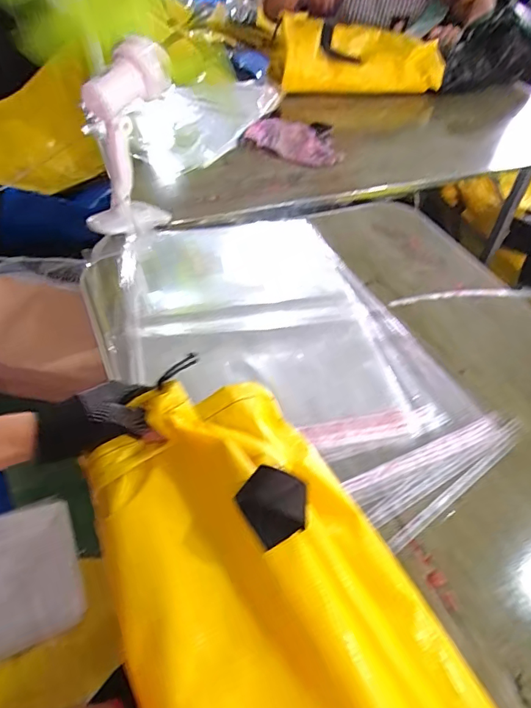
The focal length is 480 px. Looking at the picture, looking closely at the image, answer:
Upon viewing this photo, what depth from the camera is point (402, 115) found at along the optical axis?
1.250 meters

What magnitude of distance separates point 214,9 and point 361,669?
240.2 centimetres

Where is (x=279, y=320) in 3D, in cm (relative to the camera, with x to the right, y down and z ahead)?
(2.0, -4.6, 65.1)

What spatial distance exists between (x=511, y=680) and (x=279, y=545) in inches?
8.87

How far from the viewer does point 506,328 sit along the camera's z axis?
0.669 meters

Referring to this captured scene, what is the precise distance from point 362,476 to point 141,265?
414 mm

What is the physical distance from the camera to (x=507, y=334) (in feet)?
2.161

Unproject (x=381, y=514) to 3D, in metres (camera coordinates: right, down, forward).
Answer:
(0.115, 0.160, 0.476)

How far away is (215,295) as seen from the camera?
0.711 m

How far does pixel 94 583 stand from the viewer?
83.5cm

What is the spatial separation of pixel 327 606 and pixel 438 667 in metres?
0.096

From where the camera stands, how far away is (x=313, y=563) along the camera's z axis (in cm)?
36.6

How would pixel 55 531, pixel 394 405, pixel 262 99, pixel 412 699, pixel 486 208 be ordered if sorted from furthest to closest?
pixel 486 208 > pixel 262 99 > pixel 55 531 > pixel 394 405 > pixel 412 699

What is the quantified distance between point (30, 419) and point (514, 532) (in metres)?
0.471

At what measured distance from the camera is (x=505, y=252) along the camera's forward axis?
138.6 cm

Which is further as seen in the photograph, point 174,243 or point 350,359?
point 174,243

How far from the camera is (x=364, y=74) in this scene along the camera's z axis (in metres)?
1.173

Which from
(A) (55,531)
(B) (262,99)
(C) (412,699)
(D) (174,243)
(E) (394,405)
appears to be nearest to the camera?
(C) (412,699)

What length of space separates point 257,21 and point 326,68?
1085mm

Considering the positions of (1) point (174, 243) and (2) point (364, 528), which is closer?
(2) point (364, 528)

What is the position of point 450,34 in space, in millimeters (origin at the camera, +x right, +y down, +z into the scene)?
(492, -848, 1268)

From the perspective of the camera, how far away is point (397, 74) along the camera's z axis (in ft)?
3.921

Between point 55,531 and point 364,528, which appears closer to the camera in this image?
point 364,528
